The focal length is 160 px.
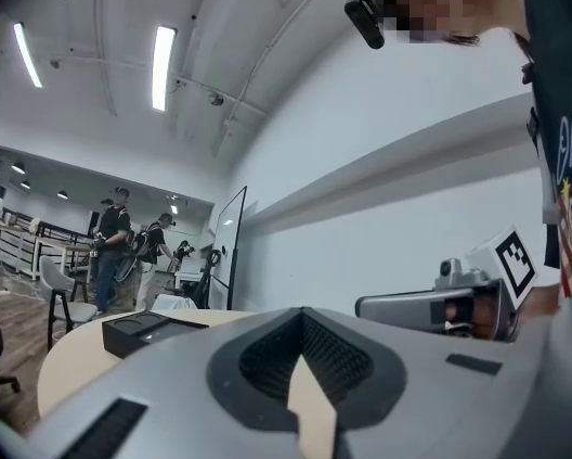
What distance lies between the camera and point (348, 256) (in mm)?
757

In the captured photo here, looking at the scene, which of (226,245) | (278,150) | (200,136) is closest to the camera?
(278,150)

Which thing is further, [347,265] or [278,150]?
[278,150]

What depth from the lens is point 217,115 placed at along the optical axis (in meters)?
2.265

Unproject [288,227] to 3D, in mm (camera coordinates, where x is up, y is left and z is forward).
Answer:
(17, -20, 1249)

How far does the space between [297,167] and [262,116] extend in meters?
1.715

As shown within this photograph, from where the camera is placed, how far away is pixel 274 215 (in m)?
1.438

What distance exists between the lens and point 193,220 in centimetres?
597.9

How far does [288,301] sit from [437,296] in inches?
42.21

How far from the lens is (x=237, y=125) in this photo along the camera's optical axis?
2.273 meters

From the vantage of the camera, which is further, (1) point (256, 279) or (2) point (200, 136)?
(2) point (200, 136)

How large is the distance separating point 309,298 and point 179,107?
3222 millimetres

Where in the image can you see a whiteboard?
(224,245)

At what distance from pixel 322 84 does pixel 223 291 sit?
285.6cm

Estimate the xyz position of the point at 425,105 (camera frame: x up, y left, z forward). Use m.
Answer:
(0.444, -0.481, 0.374)

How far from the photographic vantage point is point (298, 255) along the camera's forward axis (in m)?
1.081

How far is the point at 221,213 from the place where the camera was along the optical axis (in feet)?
7.374

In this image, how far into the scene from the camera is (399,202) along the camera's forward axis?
59.0 cm
